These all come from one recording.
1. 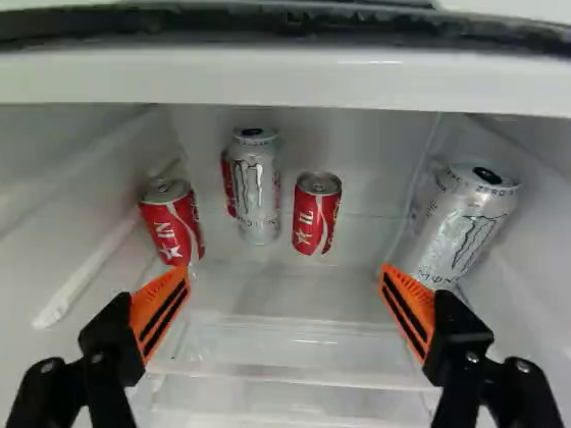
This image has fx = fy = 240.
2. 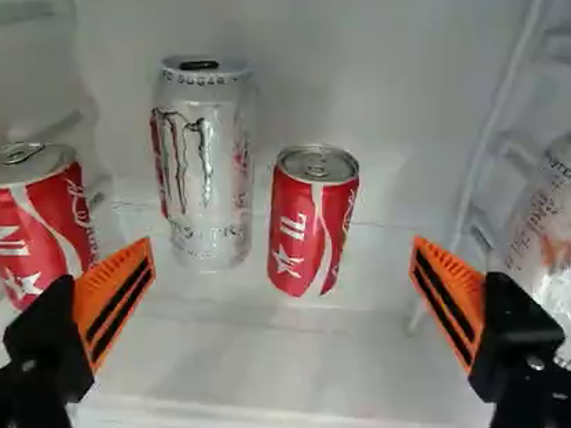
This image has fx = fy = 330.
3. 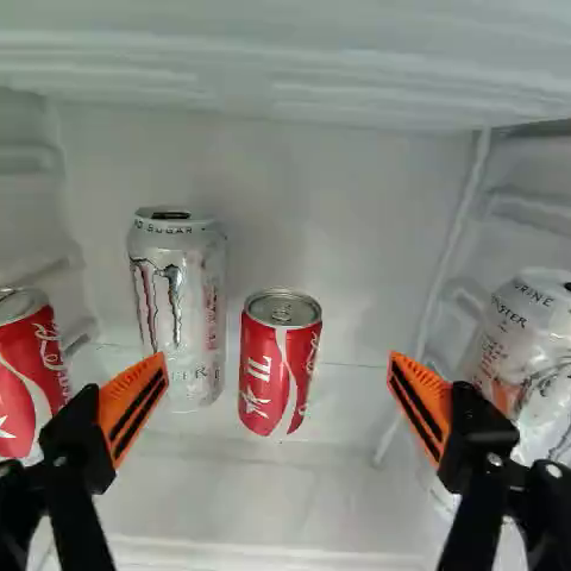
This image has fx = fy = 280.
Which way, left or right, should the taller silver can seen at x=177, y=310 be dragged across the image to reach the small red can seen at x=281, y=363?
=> right
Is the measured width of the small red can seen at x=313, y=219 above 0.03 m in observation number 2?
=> yes
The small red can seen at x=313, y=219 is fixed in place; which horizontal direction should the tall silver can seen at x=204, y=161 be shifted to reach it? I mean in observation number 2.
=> right
